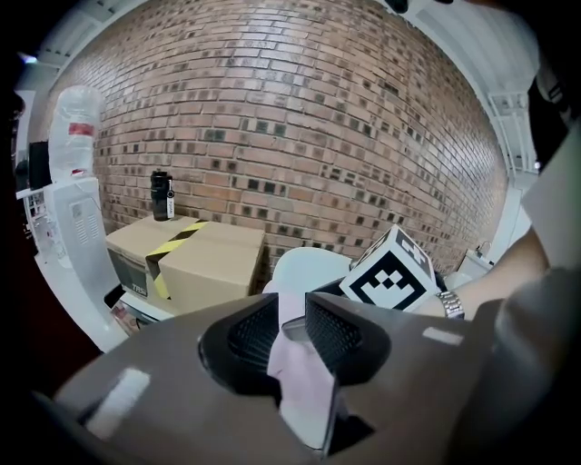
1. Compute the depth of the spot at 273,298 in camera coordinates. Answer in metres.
Looks like 0.089 metres.
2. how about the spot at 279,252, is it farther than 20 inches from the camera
yes
